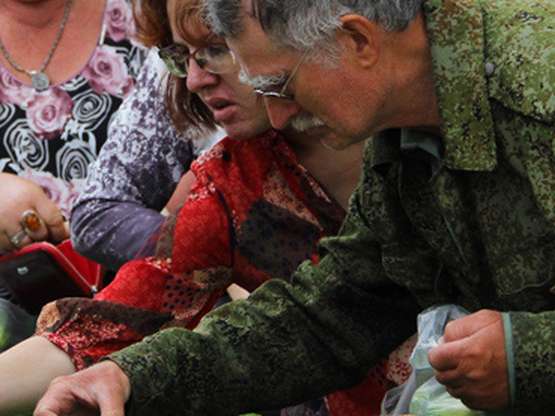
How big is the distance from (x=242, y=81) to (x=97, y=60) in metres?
1.21

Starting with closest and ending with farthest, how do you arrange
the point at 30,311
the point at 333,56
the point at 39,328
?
the point at 333,56 → the point at 39,328 → the point at 30,311

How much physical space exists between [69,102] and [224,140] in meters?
0.80

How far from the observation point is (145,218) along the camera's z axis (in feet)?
10.1

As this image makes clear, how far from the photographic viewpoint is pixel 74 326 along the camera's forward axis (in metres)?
2.76

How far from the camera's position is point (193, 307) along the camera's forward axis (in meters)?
2.86

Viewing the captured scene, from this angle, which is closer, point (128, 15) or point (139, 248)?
point (139, 248)

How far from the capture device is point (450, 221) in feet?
7.93

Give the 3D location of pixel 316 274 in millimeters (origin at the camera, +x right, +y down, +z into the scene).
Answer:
(60, 104, 2615)

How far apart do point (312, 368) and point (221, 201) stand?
360mm

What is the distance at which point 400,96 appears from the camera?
2350 mm

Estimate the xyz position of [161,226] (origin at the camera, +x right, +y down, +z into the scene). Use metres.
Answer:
(-0.21, 0.03, 3.05)

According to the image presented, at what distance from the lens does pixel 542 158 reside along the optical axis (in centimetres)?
226

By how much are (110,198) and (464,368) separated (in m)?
1.15

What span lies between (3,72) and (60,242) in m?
0.51

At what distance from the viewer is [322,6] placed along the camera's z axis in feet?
7.37

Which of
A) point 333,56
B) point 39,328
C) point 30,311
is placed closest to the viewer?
point 333,56

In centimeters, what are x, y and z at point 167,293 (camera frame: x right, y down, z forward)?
(-19, 15, 284)

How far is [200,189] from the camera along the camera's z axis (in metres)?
2.83

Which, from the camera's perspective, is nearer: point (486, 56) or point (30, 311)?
point (486, 56)

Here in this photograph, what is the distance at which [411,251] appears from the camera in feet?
8.38

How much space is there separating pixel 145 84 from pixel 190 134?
0.21 m
